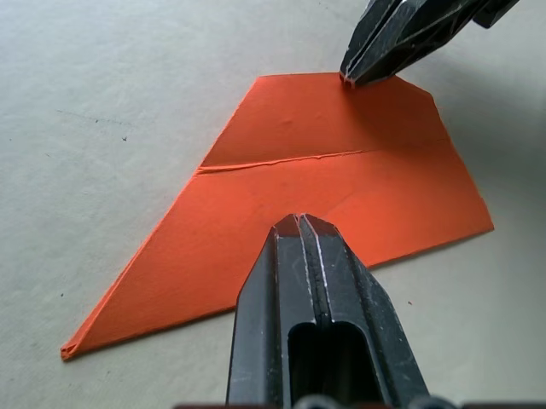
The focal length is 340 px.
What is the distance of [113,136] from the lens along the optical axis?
110mm

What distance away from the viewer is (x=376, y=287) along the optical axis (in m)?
0.066

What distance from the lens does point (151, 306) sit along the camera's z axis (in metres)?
0.086

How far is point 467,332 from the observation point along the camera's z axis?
0.111 metres

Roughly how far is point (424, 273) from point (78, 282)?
0.107m

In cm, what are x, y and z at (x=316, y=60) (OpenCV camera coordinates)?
(1.9, -6.3, 14.8)

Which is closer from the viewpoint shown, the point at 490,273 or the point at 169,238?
the point at 169,238

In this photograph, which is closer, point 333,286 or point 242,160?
point 333,286

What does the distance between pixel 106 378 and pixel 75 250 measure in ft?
0.113

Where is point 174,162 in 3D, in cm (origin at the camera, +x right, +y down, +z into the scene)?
(-3.3, -1.4, 11.1)

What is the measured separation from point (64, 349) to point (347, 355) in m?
0.069

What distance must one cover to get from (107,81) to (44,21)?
35 mm

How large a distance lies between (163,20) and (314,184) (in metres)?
0.093

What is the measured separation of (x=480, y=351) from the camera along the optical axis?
10.9cm

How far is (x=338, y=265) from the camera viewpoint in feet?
0.219

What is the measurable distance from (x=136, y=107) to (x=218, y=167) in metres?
0.038

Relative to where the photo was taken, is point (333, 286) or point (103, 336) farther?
point (103, 336)

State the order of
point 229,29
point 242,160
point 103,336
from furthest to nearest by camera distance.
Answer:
point 229,29
point 242,160
point 103,336

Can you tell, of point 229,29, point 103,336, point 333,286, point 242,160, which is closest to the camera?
point 333,286

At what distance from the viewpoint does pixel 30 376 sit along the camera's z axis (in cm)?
7.8

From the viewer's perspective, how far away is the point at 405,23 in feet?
0.364

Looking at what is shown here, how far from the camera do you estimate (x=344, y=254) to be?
0.069 metres

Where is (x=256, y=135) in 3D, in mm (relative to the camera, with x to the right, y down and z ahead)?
(-6, -23, 116)
